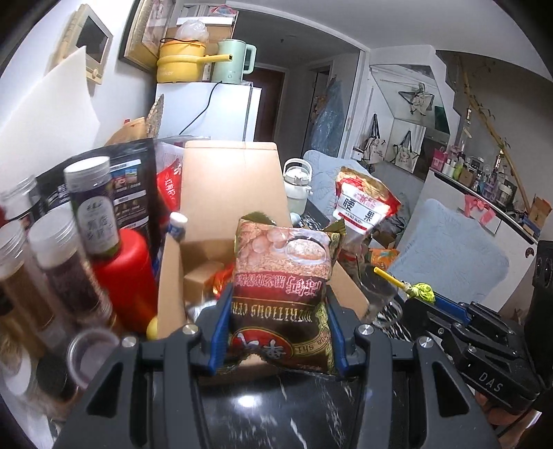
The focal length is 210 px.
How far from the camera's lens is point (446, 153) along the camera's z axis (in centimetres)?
126.2

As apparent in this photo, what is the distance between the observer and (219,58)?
0.646m

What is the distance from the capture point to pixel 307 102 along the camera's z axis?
2824 mm

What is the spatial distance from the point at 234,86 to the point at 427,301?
105.6cm

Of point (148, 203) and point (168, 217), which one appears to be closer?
point (148, 203)

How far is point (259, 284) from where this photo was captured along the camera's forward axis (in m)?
0.092

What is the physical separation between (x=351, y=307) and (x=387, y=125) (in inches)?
93.55

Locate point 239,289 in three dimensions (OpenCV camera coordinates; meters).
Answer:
(-0.017, 0.027, 0.097)

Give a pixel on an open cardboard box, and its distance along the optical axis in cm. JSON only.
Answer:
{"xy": [173, 263], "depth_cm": 30.2}

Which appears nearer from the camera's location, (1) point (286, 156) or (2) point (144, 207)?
(2) point (144, 207)

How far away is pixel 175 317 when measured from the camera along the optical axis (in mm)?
228

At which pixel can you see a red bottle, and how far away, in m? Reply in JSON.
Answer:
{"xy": [128, 276], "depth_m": 0.220}

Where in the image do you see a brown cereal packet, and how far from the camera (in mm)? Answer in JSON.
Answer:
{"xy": [282, 276], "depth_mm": 88}

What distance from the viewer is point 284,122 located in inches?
134.79

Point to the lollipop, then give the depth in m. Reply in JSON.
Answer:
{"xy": [420, 292], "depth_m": 0.136}

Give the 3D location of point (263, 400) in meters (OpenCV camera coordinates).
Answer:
(-0.017, 0.237, 0.232)

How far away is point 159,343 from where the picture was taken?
0.069 meters

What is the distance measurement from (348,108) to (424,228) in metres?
1.613

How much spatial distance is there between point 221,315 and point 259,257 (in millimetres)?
32

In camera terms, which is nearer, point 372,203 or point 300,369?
point 300,369

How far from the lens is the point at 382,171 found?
7.156 feet
